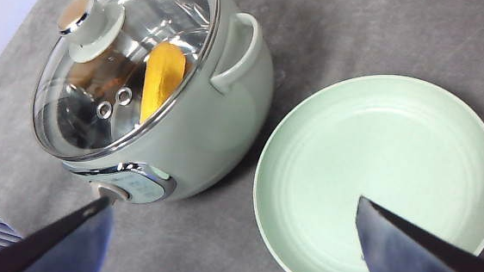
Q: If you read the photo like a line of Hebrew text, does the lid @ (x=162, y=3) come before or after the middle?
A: after
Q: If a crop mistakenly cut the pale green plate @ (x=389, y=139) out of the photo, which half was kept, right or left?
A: left
